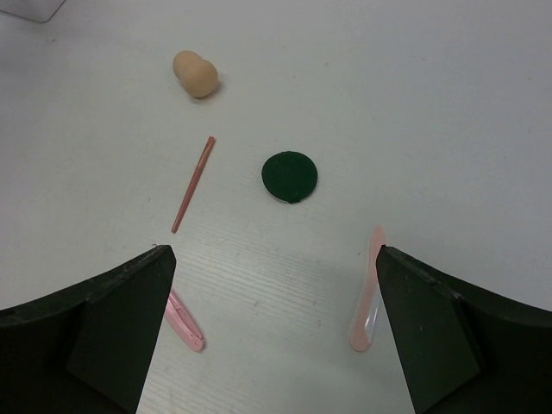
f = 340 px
A gripper sweeps horizontally across the image from the right edge to the left edge. Which does it pass first, the green compact or the sponge?
A. the green compact
B. the sponge
Answer: A
Is the x-value of the green compact larger than that of the sponge in the image?
A. yes
B. no
Answer: A
With scissors working up from the picture's bottom, which of the green compact or the sponge do they reach first?
A. the sponge
B. the green compact
Answer: B
